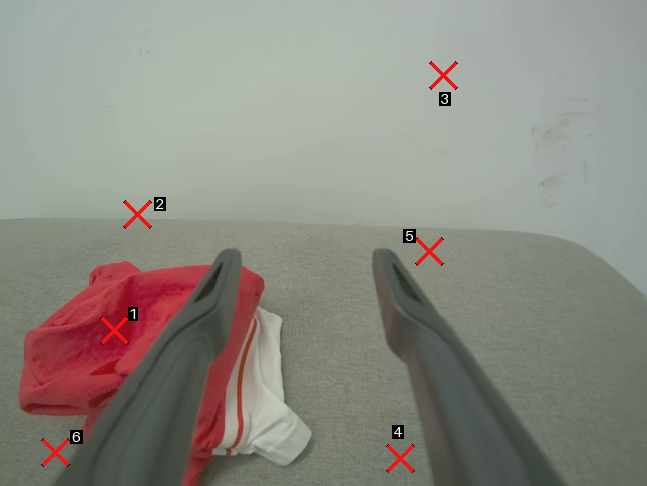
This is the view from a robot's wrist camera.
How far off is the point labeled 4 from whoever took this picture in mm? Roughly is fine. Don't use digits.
Two hundred twenty-five millimetres

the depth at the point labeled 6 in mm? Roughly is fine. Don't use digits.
Two hundred seventeen millimetres

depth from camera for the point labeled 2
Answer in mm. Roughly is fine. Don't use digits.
Seven hundred thirty-nine millimetres

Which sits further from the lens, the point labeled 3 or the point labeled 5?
The point labeled 3

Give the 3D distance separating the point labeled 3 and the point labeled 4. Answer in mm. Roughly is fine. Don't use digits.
Five hundred fifty-nine millimetres

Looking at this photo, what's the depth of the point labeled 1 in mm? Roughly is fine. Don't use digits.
Two hundred millimetres

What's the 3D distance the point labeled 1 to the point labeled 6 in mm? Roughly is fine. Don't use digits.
One hundred fourteen millimetres

